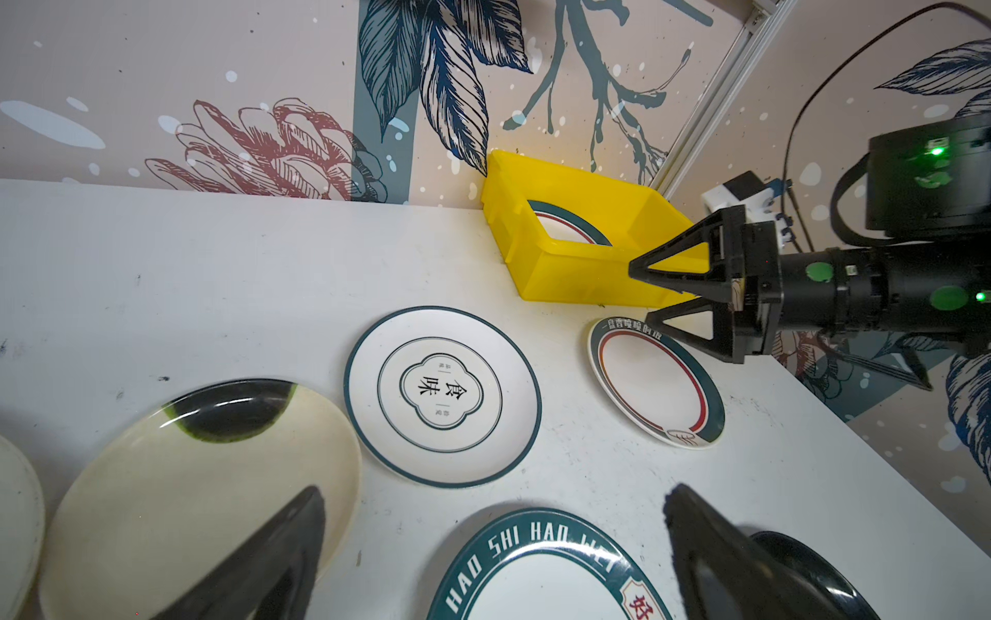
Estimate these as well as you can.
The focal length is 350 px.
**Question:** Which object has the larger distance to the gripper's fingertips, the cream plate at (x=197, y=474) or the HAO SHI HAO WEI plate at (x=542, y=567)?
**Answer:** The cream plate

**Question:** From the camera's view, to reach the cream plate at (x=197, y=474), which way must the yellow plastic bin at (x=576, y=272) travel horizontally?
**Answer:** Left

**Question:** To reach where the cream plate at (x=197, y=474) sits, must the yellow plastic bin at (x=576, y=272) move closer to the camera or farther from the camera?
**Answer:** Closer

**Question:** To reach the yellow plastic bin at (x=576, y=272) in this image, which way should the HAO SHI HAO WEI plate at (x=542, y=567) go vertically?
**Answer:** Up

